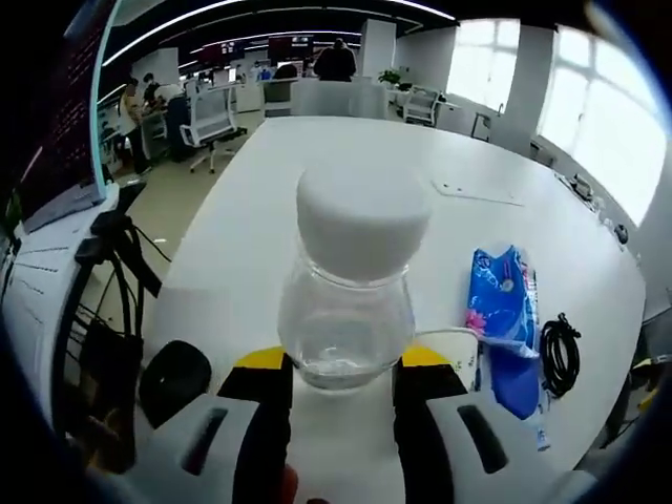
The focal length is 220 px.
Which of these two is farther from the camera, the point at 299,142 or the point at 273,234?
the point at 299,142

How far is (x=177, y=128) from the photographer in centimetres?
178.7

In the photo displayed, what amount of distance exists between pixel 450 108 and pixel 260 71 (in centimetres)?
334.8

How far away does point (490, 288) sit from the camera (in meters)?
0.210

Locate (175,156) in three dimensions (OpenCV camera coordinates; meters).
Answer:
(-2.215, -1.241, 2.141)

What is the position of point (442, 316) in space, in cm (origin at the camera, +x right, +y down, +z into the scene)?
(10.9, 7.2, 21.6)

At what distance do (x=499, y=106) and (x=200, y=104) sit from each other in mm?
3965

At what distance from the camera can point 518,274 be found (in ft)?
0.640

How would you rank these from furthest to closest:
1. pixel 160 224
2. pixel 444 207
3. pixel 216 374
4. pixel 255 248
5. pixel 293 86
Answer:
pixel 160 224 > pixel 293 86 > pixel 444 207 > pixel 255 248 > pixel 216 374

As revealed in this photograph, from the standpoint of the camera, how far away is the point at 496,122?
118.3cm

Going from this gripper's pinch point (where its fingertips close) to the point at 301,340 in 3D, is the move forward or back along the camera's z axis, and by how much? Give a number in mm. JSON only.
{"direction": "back", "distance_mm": 53}

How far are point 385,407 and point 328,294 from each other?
156mm

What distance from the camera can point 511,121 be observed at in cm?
199.7

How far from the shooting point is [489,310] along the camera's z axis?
191 millimetres

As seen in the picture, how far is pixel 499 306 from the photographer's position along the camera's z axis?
191mm

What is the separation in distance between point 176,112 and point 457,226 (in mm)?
2998

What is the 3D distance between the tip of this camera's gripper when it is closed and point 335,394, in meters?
0.078

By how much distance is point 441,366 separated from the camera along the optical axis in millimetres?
78

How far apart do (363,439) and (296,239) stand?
0.779ft

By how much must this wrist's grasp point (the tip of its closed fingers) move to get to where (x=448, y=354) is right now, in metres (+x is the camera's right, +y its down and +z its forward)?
(0.075, 0.021, 0.003)

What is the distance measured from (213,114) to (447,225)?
255.1cm

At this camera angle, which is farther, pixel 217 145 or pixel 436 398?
pixel 217 145

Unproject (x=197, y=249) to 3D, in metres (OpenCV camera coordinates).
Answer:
(-0.196, -0.001, 0.256)

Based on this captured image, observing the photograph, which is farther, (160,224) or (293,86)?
(160,224)

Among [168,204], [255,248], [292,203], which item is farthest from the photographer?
[168,204]

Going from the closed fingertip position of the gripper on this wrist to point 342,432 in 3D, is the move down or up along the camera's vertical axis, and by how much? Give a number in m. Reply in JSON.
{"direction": "down", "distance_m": 0.096}

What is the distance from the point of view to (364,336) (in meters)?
0.067
